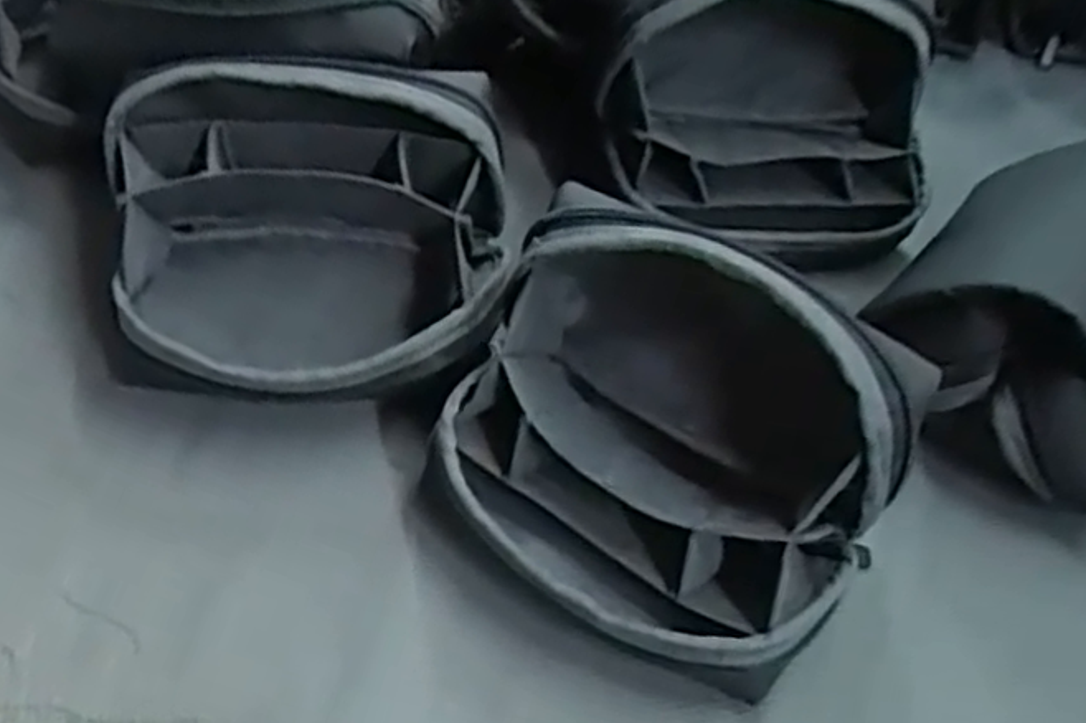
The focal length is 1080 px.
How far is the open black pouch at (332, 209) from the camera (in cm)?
47.1
